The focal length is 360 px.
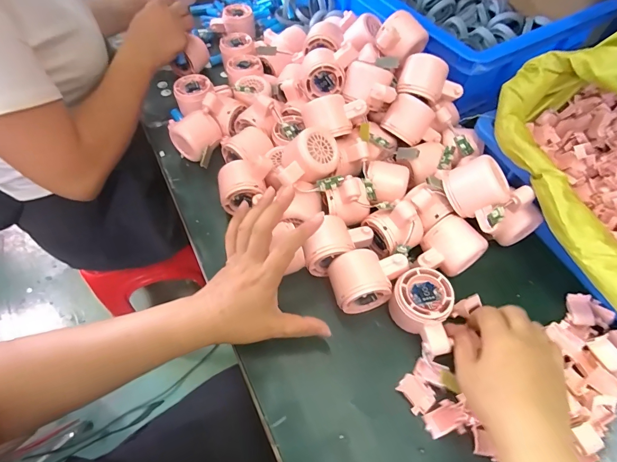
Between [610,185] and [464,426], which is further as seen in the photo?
[610,185]

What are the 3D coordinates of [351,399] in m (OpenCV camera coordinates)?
(0.042, 0.166, 0.349)

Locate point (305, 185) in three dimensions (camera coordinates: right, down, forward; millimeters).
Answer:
(-4, -55, 429)

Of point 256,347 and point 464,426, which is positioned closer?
point 464,426

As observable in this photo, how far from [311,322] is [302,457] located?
0.118m

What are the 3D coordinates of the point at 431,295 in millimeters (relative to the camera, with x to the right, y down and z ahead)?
(124, 65, 359)

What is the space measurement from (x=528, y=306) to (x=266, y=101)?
412 mm

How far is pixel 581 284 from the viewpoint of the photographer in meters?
0.396

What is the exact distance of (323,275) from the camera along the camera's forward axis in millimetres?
416

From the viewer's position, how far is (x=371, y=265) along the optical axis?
0.371 metres

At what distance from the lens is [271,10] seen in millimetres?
713

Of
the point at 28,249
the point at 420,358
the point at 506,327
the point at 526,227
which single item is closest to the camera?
the point at 506,327

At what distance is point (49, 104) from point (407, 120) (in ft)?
1.403

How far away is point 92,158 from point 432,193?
0.410 m

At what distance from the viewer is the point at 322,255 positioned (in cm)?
38.3

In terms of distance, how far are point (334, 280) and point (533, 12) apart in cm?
60.2

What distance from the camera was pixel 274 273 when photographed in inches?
13.33

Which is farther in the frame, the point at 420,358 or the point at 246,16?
the point at 246,16

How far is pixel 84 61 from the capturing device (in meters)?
0.478

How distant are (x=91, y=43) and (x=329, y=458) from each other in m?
0.578

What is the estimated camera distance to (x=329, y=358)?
0.377 metres

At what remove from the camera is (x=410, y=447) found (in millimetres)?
326

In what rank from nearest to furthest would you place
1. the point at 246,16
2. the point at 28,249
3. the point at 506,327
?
the point at 506,327 → the point at 246,16 → the point at 28,249
